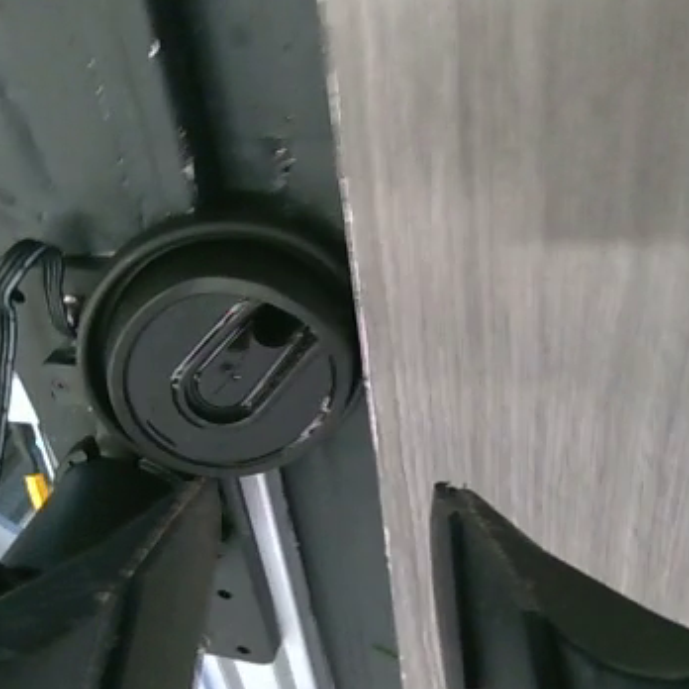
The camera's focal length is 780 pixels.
Tell me the sideways offset of the lone round black lid located at (222, 351) relative to the end effector. (in meters) Round it. Just the number. Positive means right. -0.03
Tell me the along-axis distance from the gripper's tips to the lone round black lid located at (222, 351). (in meters) Round it. Just the number. 0.07
